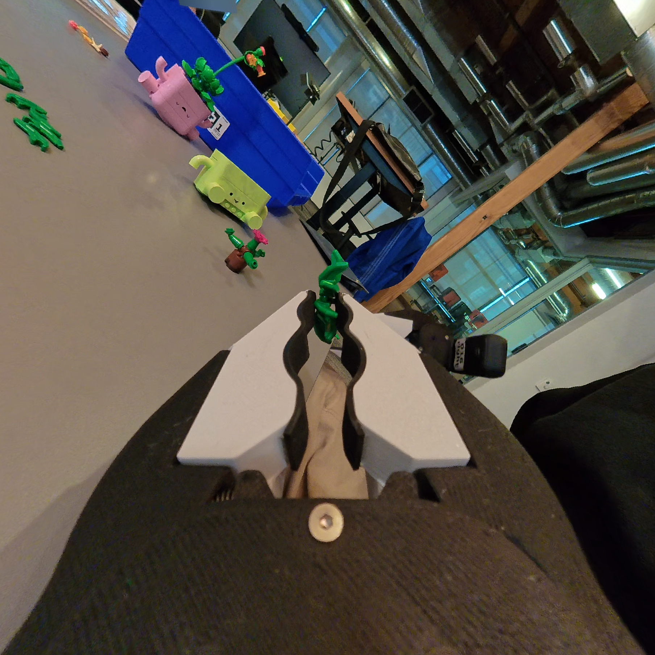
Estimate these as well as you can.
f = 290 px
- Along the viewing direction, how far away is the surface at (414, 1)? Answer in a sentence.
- The camera sees the surface at (414, 1) at a depth of 354.5 cm.
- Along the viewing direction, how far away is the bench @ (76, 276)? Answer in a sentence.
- The camera sees the bench @ (76, 276) at a depth of 12.7 cm.
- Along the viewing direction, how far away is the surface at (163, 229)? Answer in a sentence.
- The camera sees the surface at (163, 229) at a depth of 20.2 cm.
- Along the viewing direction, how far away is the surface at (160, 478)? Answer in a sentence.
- The camera sees the surface at (160, 478) at a depth of 6.1 cm.
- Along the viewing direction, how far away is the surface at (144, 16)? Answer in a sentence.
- The camera sees the surface at (144, 16) at a depth of 36.8 cm.
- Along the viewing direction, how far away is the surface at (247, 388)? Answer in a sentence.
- The camera sees the surface at (247, 388) at a depth of 8.2 cm.
